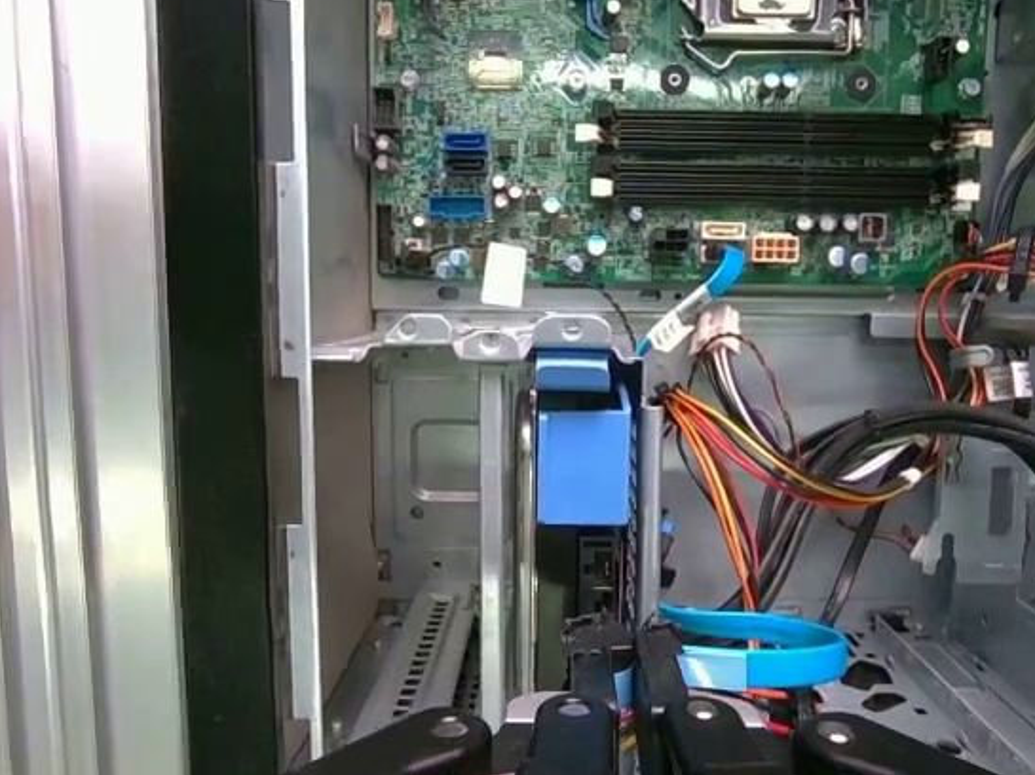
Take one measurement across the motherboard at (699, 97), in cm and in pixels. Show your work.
Physical span ~ 25.0 cm
Endpoints: (373, 95), (985, 100)
Span in pixels = sqrt((985 - 373)**2 + (100 - 95)**2) = 612 px
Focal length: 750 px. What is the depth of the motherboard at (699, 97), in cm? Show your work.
Distance = focal length * physical span / span in pixels = 750 * 25.0 / 612 = 30.6 cm
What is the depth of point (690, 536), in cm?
33.7
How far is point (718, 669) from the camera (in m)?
0.158
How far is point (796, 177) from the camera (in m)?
0.304
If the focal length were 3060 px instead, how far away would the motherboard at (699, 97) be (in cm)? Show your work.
Distance = focal length * physical span / span in pixels = 3060 * 25.0 / 612 = 125.0 cm
